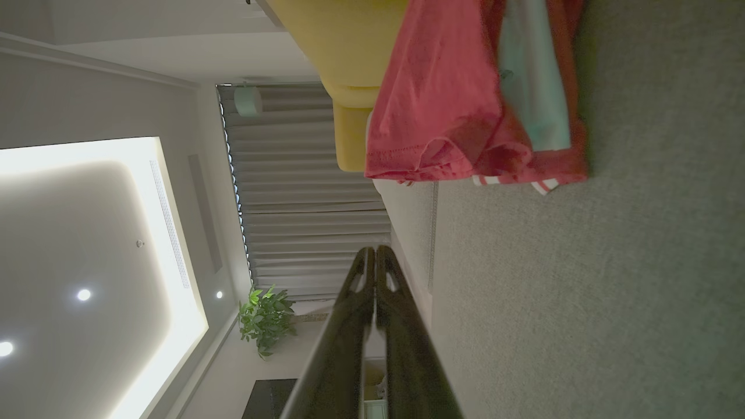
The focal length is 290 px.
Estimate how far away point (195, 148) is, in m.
3.305
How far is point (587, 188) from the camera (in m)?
0.134
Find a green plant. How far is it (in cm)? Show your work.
Location: (265, 319)
Endpoints: (263, 290), (270, 354)
Apparent size = sqrt((270 - 263)^2 + (354 - 290)^2) = 64 px
Actual size: about 76.1 cm
Distance from the camera = focal length * actual size / apparent size = 290 * 76.1 / 64 = 344.8 cm
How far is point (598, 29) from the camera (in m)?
0.123
